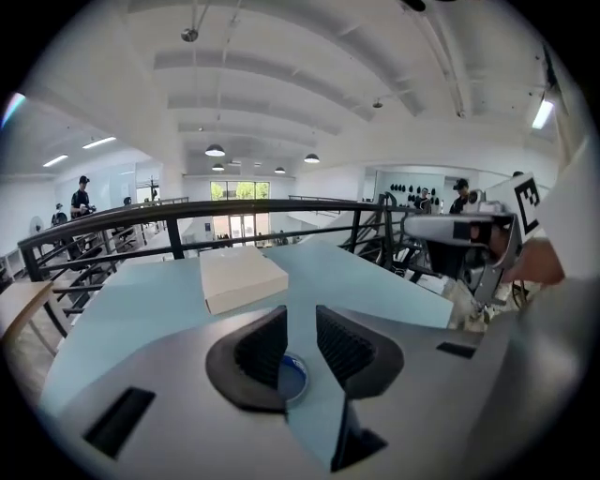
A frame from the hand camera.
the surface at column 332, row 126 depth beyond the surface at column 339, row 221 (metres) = 0.76
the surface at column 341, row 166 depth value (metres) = 4.94
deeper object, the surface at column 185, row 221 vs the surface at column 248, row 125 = surface at column 185, row 221
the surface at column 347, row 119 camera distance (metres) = 3.56
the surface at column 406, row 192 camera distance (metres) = 4.56
